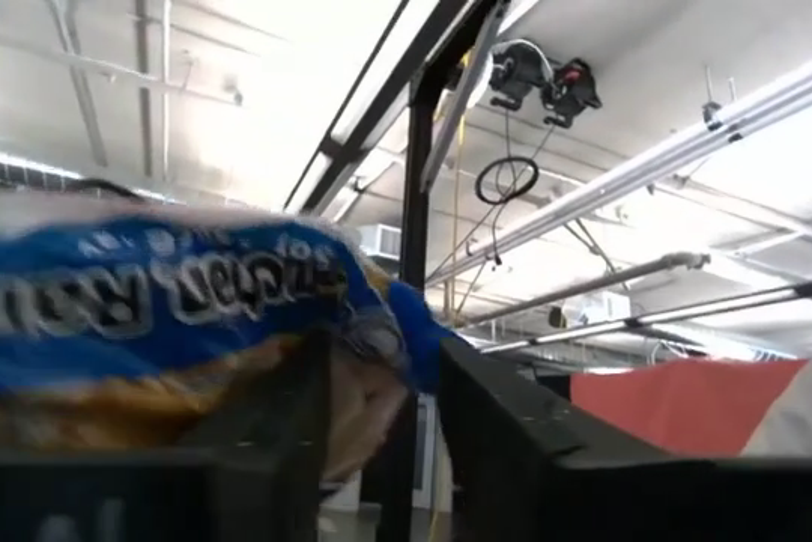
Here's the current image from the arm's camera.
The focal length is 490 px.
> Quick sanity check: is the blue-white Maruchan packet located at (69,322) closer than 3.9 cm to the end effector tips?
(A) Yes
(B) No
B
